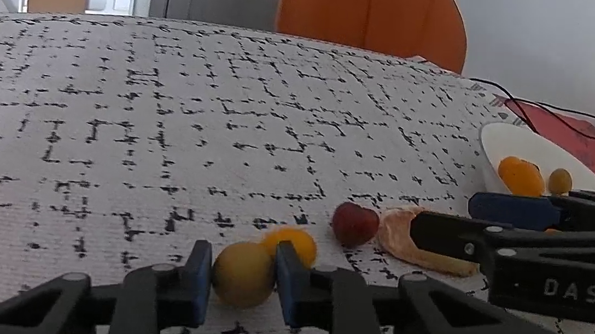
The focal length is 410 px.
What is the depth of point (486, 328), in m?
0.064
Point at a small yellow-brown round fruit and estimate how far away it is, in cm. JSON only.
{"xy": [245, 266], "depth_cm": 13.4}
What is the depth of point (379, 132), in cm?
31.8
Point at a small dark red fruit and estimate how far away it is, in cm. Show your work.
Pixel: (354, 224)
Opposite edges: (346, 246), (361, 206)
Size in the image = √((361 − 346)² + (246 − 206)²) = 43 px
Physical size ≈ 2.3 cm
Distance from the camera = focal length × physical size / size in the image = 410 × 2.3 / 43 = 21.9 cm
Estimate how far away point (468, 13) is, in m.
1.115
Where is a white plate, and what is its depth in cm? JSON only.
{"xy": [503, 141], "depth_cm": 31.6}
